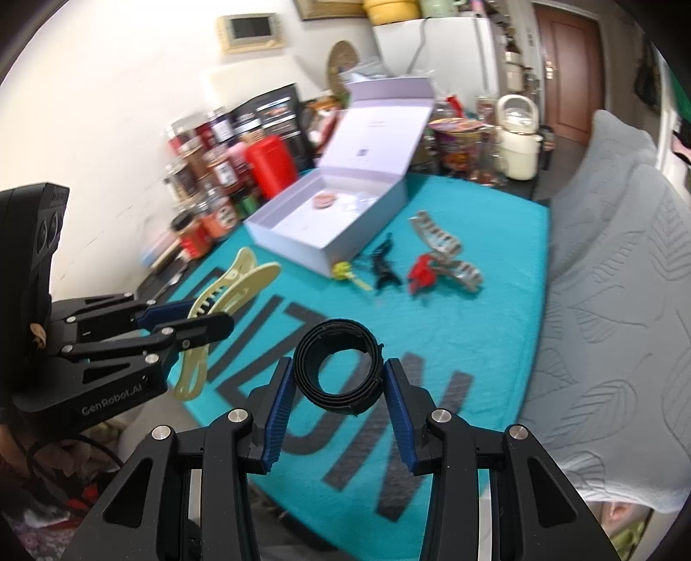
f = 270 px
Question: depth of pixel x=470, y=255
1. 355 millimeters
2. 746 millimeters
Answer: 1

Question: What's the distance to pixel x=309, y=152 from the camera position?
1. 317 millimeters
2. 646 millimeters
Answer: 2

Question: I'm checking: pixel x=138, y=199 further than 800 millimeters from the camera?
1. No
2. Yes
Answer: 1

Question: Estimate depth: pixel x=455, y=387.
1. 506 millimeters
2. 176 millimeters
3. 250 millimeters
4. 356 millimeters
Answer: 3

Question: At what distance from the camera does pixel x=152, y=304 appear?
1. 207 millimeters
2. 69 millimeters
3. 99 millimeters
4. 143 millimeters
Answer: 4

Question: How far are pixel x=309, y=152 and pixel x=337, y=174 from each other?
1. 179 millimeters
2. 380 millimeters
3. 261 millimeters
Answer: 1

